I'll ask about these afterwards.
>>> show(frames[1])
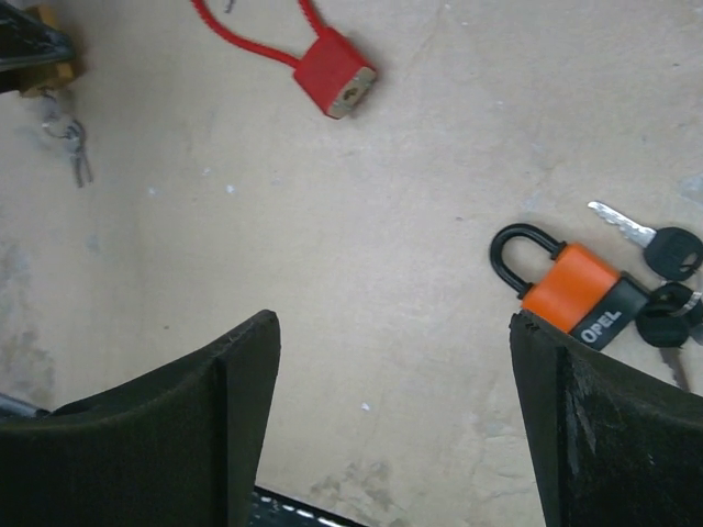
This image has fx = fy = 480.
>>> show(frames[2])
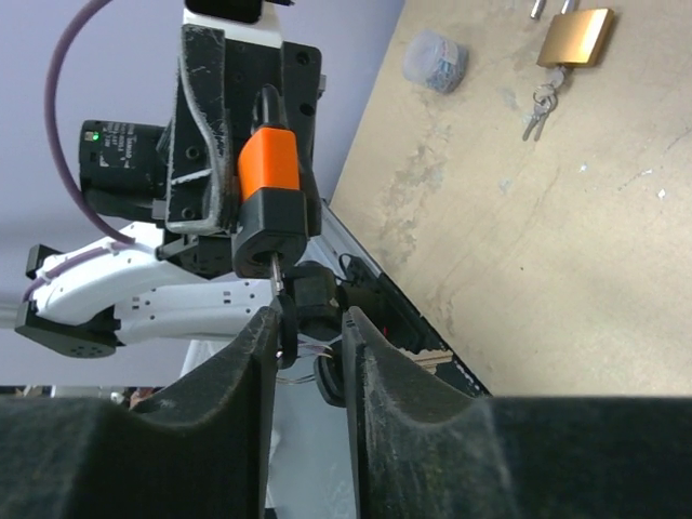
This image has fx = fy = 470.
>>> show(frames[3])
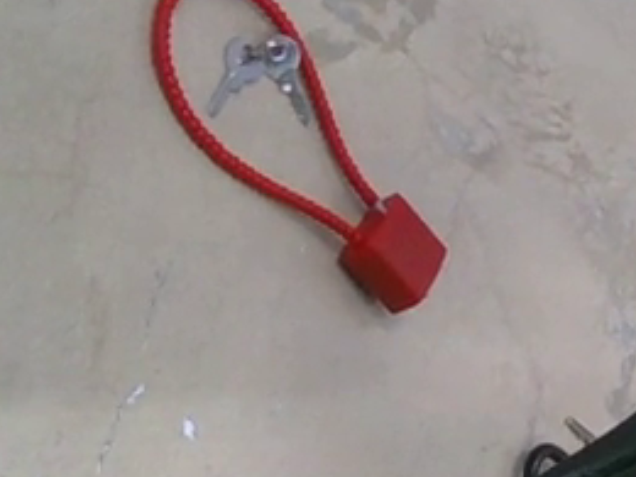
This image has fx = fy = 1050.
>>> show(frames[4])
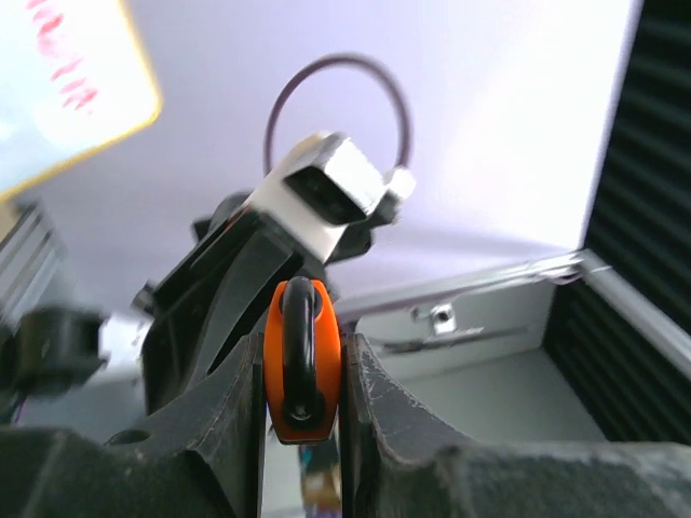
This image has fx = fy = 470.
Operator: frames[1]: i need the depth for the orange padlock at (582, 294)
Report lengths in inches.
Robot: approx. 8.1 in
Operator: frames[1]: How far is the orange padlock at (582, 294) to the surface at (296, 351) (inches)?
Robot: approx. 7.4 in
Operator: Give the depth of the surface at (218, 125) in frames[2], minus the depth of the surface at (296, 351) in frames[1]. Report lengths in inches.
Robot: -5.3 in
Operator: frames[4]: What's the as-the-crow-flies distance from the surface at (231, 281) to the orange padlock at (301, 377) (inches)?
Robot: approx. 5.2 in
